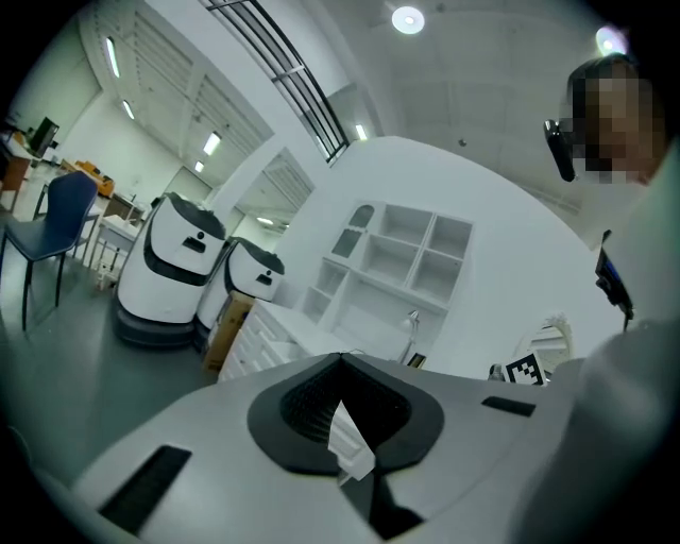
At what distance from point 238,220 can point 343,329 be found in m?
7.06

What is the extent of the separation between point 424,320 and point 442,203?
1.08 meters

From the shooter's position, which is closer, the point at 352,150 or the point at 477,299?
the point at 477,299

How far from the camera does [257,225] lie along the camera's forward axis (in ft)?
21.03

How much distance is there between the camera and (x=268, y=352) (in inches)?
21.15

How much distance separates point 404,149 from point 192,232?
255.8 centimetres

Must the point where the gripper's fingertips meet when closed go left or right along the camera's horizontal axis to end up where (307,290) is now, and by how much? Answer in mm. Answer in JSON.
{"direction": "left", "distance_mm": 257}

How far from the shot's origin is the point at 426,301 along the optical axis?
849mm

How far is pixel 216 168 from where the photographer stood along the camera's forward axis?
3.55 metres

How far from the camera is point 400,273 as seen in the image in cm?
121.3

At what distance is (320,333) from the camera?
3.433 feet

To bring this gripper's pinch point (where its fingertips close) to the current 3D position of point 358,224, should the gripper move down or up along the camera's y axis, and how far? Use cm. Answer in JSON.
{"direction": "up", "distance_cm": 44.6}

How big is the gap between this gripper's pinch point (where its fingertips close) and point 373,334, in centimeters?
111.9

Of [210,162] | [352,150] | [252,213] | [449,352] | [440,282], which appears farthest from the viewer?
[252,213]

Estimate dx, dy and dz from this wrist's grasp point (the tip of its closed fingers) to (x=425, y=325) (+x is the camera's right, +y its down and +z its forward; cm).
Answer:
(58.1, 30.5, 87.6)

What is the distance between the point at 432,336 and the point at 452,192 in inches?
52.00

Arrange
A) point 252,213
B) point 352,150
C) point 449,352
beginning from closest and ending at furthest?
point 449,352
point 352,150
point 252,213

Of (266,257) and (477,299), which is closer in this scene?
(477,299)

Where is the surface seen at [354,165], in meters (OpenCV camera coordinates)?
(0.231, -1.607, 2.120)

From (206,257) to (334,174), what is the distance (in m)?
2.09

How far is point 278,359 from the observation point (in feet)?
1.66

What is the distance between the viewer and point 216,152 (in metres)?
2.73

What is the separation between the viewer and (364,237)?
3.905ft

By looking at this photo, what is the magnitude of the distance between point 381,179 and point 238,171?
1.67m

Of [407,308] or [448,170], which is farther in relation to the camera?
[448,170]

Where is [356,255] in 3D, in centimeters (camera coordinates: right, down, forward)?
(12.9, -12.9, 116.6)

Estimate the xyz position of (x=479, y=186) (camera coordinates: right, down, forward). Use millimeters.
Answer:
(1370, -844, 1150)
